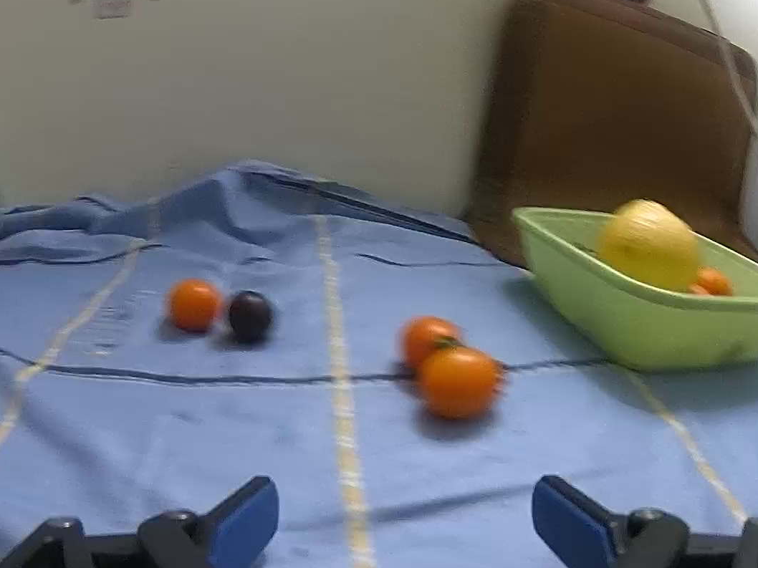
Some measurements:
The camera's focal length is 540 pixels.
The orange tomato at pixel column 461, row 378 is roughly 1.3 inches across.
For the orange tomato at pixel column 461, row 378 versus the large yellow citrus, closer to the camera is the orange tomato.
Ranking the green basket and the blue cloth by depth, the farther comes out as the green basket.
The estimated depth of the dark round fruit from the camera is 10.3 inches.
